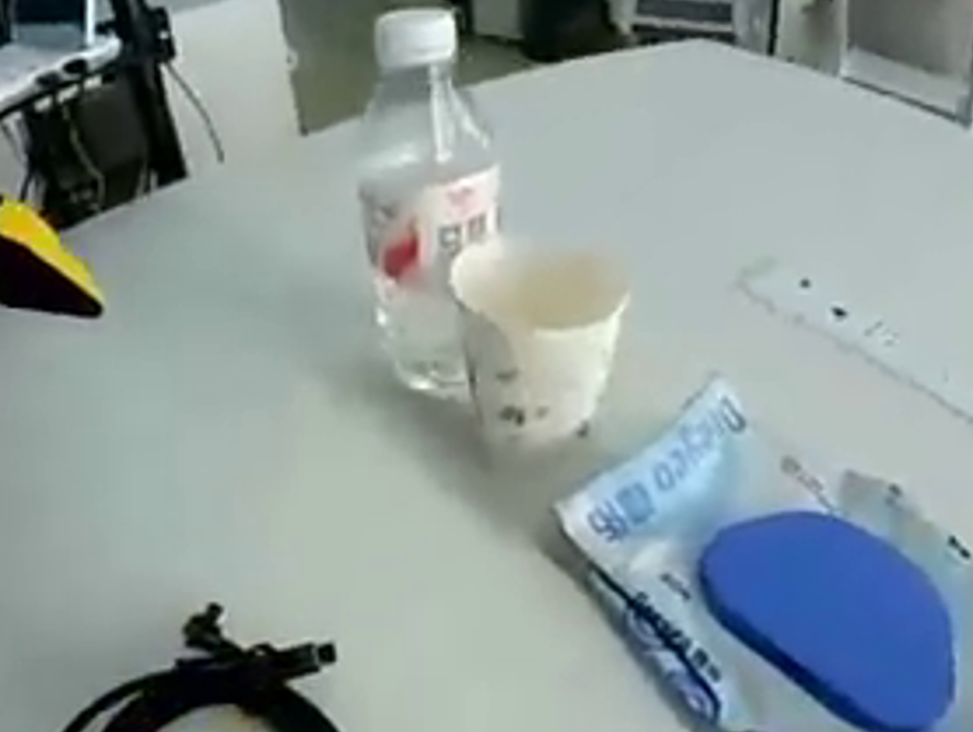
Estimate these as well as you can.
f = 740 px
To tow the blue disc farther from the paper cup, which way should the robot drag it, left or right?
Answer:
Right.
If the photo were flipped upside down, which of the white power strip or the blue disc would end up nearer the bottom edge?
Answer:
The white power strip.
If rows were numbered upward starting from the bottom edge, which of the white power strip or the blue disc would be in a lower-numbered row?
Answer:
The blue disc.
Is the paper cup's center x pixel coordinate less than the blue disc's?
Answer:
Yes.
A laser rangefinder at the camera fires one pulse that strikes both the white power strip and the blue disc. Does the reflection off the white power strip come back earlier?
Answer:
No.
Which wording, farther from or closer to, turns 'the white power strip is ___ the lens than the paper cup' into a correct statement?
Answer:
Farther from.
